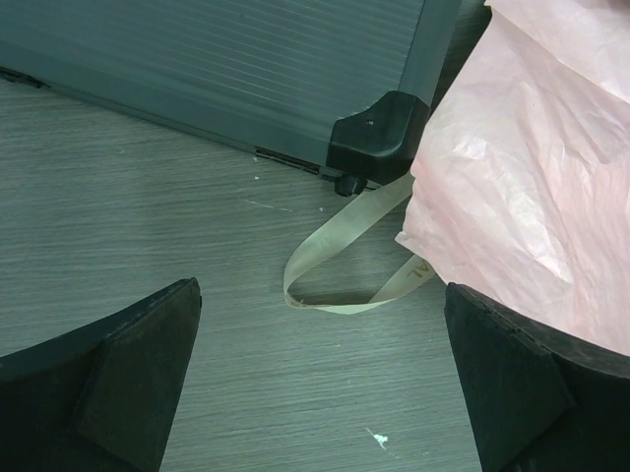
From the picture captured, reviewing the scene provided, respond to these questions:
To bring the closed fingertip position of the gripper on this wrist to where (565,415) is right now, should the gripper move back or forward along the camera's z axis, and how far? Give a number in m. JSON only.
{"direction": "back", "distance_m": 0.076}

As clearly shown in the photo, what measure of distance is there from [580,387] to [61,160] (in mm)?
366

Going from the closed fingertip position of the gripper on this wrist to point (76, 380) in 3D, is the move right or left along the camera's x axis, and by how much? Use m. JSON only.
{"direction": "left", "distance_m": 0.045}

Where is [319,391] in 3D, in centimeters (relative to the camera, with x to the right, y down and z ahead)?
(0.4, 12.3, 33.5)

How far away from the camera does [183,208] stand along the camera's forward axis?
333mm

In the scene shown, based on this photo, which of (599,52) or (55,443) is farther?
(599,52)

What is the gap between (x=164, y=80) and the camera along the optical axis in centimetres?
23.4

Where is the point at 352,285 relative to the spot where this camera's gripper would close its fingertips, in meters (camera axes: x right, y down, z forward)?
(0.028, 0.020, 0.185)

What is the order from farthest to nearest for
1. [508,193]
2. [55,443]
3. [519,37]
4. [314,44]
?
[519,37]
[508,193]
[314,44]
[55,443]

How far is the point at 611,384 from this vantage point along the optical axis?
6.1 centimetres

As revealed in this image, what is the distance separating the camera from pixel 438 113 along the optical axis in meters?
0.26

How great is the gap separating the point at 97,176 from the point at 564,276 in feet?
1.12

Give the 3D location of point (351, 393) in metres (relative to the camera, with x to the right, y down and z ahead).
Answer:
(0.030, 0.125, 0.336)

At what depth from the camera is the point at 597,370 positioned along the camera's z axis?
0.225 feet

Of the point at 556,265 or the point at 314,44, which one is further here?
the point at 556,265

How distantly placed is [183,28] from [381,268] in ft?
0.70

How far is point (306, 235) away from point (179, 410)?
16.9cm

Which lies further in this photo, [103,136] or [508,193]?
[103,136]

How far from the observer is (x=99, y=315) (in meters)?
0.33

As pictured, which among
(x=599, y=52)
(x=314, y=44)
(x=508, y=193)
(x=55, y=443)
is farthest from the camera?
(x=599, y=52)

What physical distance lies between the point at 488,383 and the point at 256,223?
0.25 metres

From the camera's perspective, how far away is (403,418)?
0.34 metres

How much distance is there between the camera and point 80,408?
0.08m

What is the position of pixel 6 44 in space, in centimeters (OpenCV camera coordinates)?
(-16.8, -10.4, 23.5)

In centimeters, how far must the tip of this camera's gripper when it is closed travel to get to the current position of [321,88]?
13.1

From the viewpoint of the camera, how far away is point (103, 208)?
0.33 metres

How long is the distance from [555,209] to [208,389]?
0.938ft
